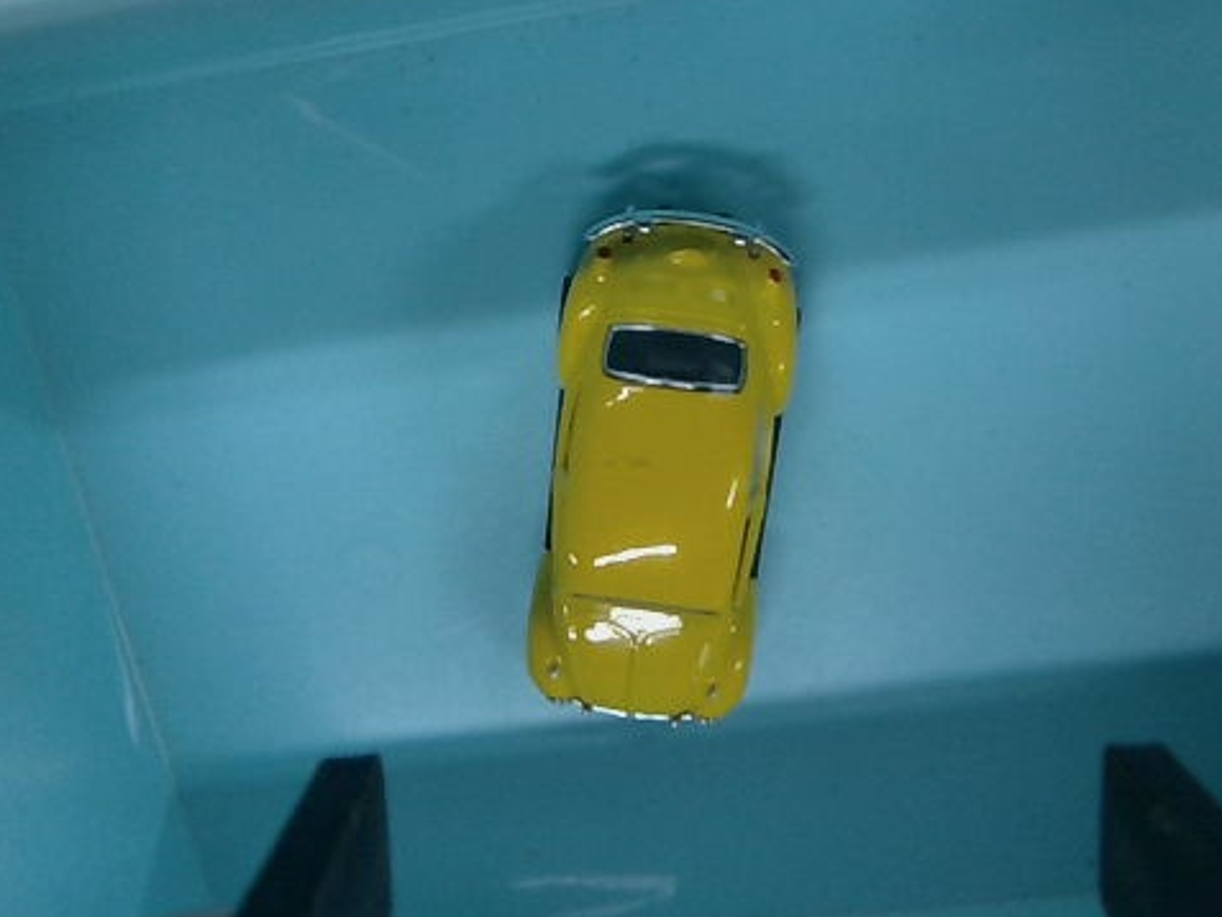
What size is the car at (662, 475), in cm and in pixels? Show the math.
Actual span ≈ 9.7 cm
Edge pixels: (639, 715), (689, 213)
Apparent span = √((689 - 639)² + (715 - 213)²) = 504 px
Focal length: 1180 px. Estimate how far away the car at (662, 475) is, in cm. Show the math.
Depth = focal length × actual span / apparent span = 1180 × 9.7 / 504 = 22.7 cm
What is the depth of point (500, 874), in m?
0.279
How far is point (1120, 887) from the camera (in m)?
0.140
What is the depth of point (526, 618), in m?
0.260
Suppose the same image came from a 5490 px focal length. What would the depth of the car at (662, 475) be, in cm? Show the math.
Depth = focal length × actual span / apparent span = 5490 × 9.7 / 504 = 105.7 cm
